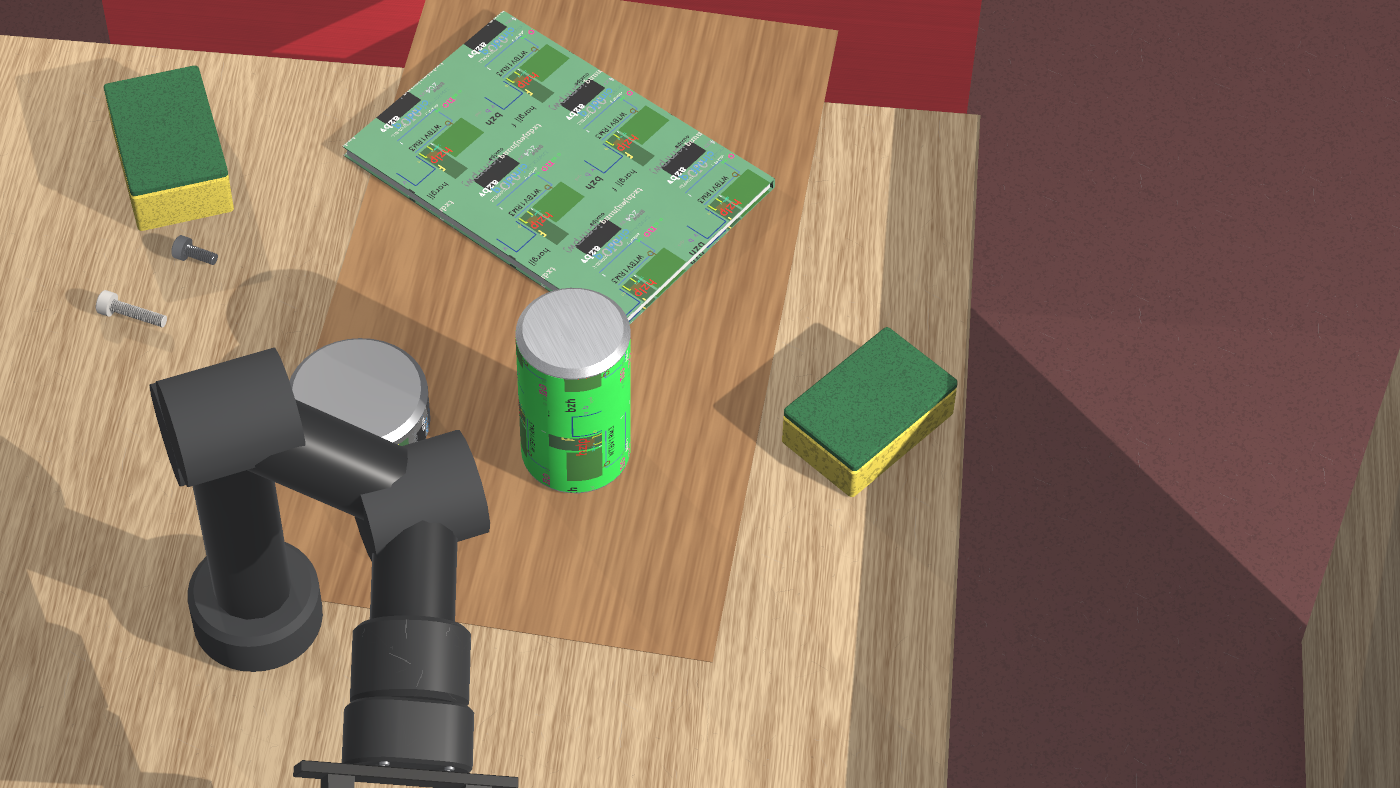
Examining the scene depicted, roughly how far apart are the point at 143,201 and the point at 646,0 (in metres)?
0.627

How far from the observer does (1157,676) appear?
8.108 ft

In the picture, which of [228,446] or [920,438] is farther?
[920,438]

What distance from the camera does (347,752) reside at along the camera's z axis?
5.016 ft

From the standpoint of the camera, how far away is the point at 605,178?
1.950m

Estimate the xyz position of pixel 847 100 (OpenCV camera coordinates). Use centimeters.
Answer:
(12.1, -24.1, 249.0)

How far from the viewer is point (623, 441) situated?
1.796 meters

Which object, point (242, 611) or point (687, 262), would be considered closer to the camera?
point (242, 611)

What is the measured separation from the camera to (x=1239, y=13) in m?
2.920

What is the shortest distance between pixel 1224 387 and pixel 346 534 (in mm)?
1089

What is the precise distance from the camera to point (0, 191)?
6.390 feet

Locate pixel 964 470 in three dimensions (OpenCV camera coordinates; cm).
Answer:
(22.6, 6.5, 259.1)

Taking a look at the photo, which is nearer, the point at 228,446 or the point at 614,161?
the point at 228,446

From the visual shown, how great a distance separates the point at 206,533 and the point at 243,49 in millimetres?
928

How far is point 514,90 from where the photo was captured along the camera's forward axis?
6.543ft

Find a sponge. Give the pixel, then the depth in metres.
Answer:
[869,411], 1.813 metres

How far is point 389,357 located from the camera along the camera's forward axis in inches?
71.99

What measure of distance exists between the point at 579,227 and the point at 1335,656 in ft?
2.495

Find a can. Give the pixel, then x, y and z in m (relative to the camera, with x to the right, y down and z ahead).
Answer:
(574, 389), at (-0.071, -0.003, 1.726)
